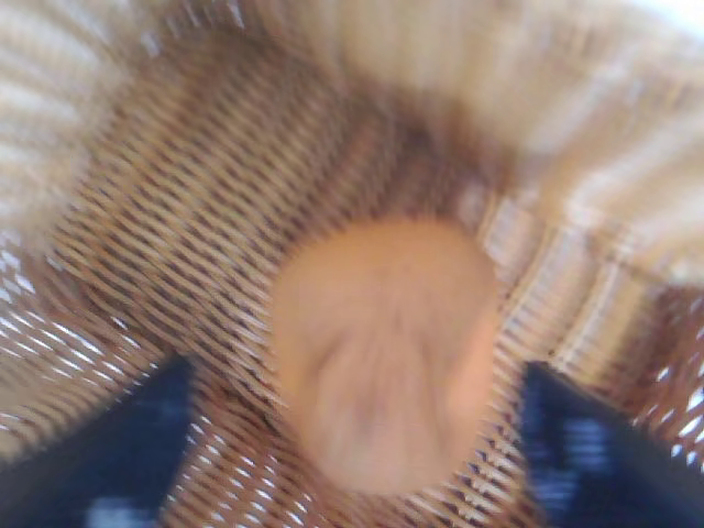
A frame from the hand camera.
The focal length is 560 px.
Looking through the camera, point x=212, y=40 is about twenty-two centimetres away.
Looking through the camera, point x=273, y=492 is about twenty-one centimetres away.
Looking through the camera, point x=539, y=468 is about eleven centimetres away.
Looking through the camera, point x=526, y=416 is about twelve centimetres away.
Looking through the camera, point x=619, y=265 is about twenty-one centimetres away.
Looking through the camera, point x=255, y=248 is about twenty-one centimetres away.
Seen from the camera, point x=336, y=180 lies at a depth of twenty-one centimetres.
